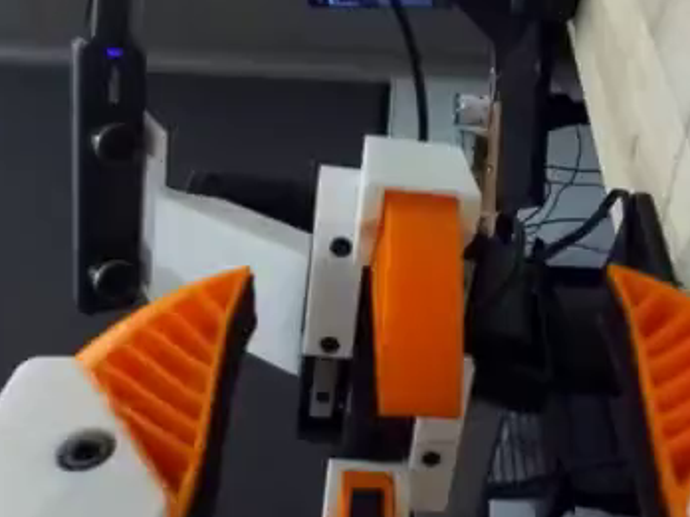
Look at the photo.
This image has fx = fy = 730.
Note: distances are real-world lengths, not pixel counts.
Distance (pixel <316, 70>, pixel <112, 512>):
3.32 m
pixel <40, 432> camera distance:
0.15 m
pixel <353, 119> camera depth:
3.22 m
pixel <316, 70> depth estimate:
3.33 m
